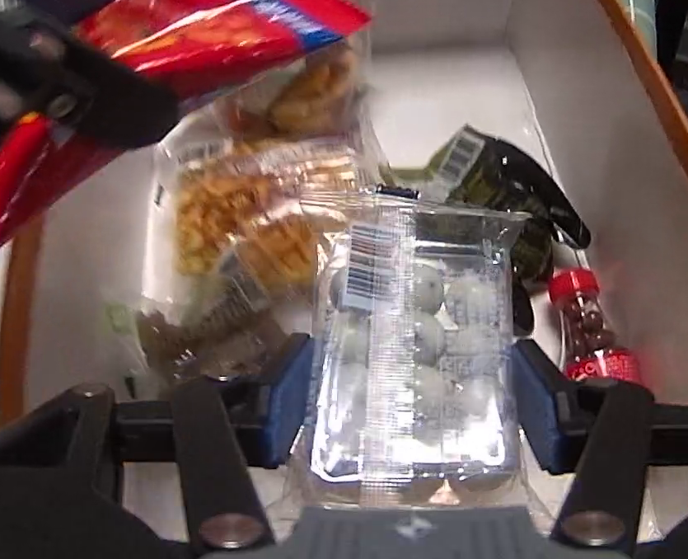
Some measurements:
depth of the dark green packet
Give it in m. (Use 'absent' if it's out of view.) 0.271 m
Point to the small red-capped bottle, then give the depth in m. (Use 'absent' if it's out of view.) 590,334, 0.243 m
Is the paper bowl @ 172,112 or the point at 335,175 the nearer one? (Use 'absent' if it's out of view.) absent
Determine whether the red packet @ 211,21 or the point at 580,253 is closer to the camera. (Use 'absent' if it's out of view.) The red packet @ 211,21
